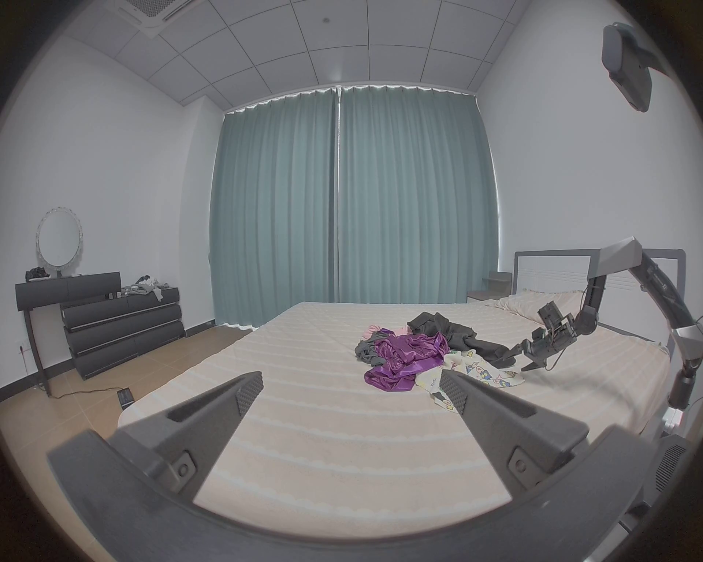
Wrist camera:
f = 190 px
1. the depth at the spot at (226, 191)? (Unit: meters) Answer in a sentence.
In this image, the depth of the spot at (226, 191) is roughly 1.90 metres.
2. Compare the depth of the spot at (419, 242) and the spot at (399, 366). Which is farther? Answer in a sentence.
Between the spot at (419, 242) and the spot at (399, 366), the more distant from the lens is the spot at (419, 242).
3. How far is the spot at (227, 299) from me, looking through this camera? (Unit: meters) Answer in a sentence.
The camera is separated from the spot at (227, 299) by 2.05 metres.
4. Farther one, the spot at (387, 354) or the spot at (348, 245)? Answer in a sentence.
Between the spot at (387, 354) and the spot at (348, 245), the one lying at greater depth is the spot at (348, 245).
